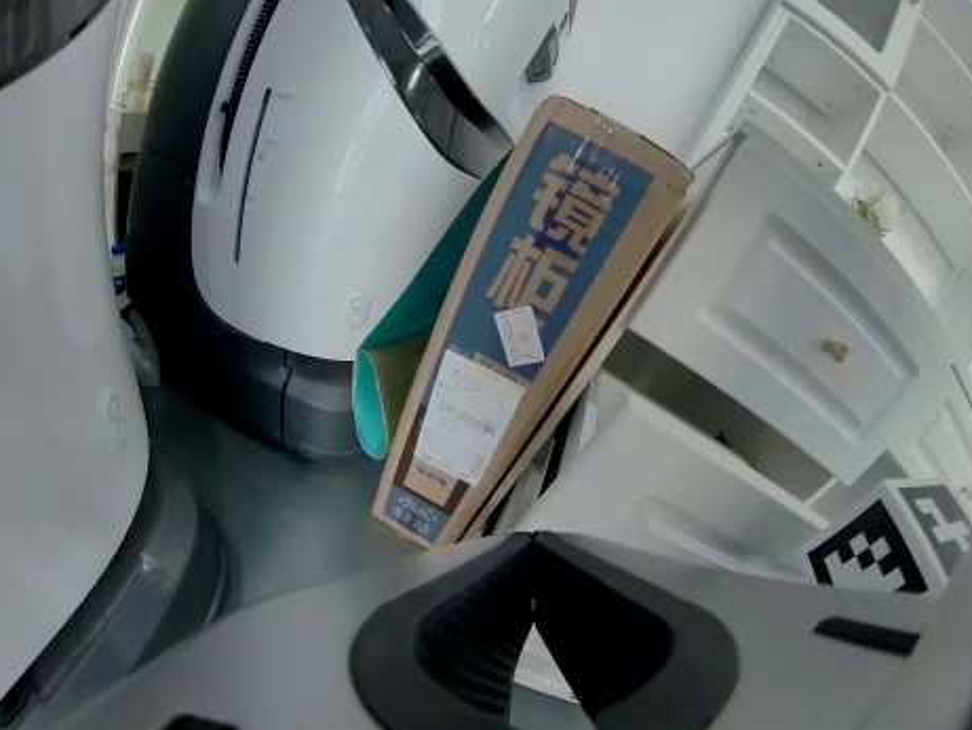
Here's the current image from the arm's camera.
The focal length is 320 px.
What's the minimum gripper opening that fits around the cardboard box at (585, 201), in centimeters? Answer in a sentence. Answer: The physical width of the cardboard box at (585, 201) comes out to 16.1 centimeters.
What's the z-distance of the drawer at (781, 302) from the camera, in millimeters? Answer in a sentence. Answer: In camera coordinates, the drawer at (781, 302) has a depth of 260 millimeters.
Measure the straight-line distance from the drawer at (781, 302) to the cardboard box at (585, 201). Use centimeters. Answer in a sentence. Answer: The direct distance between the drawer at (781, 302) and the cardboard box at (585, 201) works out to 21.3 centimeters.
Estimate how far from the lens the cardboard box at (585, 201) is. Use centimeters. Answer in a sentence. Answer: The camera sees the cardboard box at (585, 201) at a depth of 25.8 centimeters.
